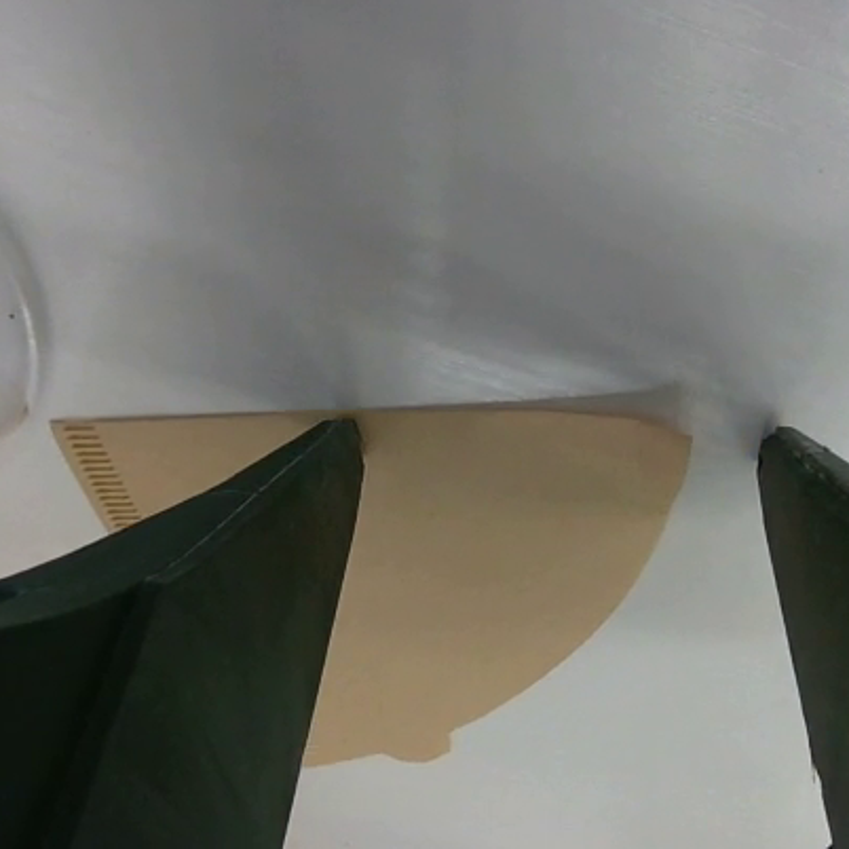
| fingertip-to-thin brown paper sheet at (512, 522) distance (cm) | 2.0 |
